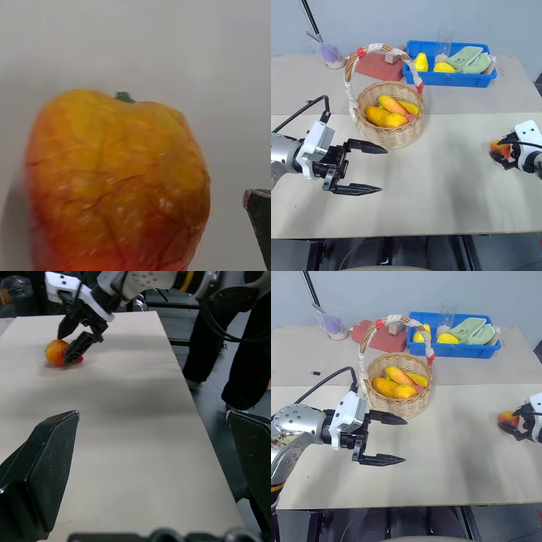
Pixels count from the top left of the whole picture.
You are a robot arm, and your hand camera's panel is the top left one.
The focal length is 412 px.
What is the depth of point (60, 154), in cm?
10.0
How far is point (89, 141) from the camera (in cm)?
10.0
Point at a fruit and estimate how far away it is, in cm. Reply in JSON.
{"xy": [115, 214], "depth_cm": 9.5}
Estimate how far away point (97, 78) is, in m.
0.154
